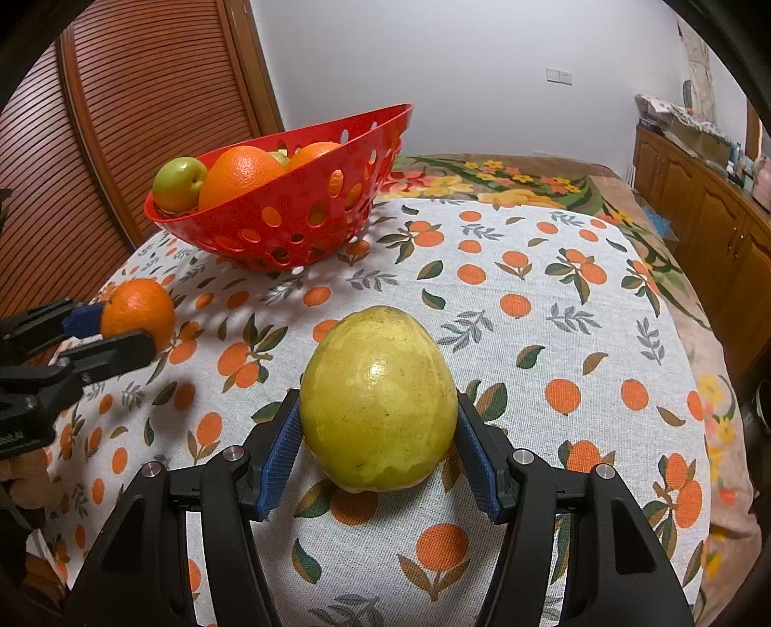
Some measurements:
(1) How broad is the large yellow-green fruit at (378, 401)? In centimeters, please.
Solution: 5.4cm wide.
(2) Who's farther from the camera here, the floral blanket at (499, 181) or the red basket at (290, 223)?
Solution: The floral blanket is deeper.
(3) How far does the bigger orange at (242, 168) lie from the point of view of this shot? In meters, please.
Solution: Approximately 0.179m.
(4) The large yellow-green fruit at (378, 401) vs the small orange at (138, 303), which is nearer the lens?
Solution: The large yellow-green fruit is closer to the camera.
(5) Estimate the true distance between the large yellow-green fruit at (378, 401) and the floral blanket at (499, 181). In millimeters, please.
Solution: Around 1102mm.
